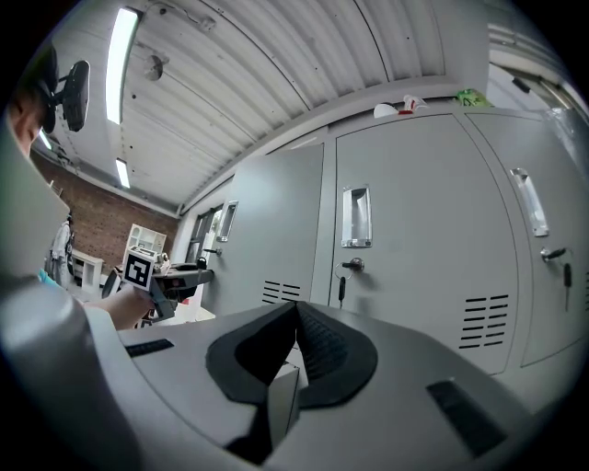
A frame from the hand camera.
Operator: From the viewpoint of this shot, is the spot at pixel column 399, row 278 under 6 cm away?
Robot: No.
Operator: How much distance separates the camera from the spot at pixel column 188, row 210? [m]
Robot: ~2.936 m.
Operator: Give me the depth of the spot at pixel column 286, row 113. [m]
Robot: ~1.079 m.
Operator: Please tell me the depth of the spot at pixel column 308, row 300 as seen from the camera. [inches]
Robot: ~7.7 in.
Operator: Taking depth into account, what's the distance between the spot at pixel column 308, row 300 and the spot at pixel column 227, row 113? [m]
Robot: ~1.700 m.
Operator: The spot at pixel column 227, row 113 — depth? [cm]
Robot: ~104.1 cm.
